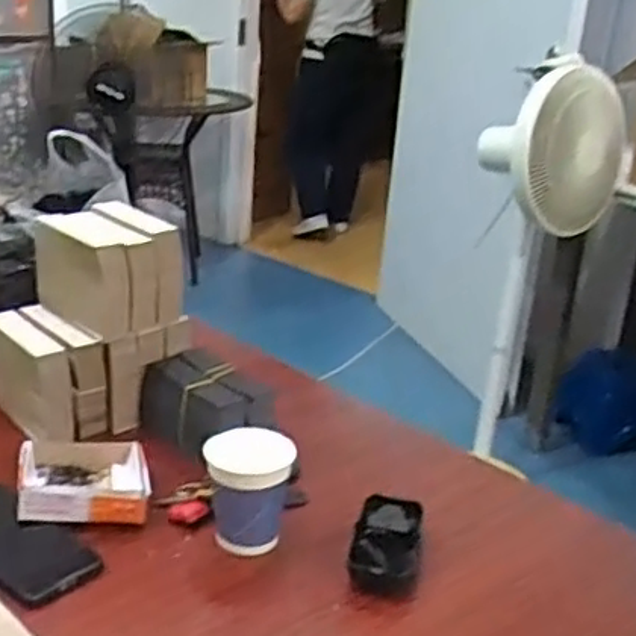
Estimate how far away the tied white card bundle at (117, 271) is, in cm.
95.8
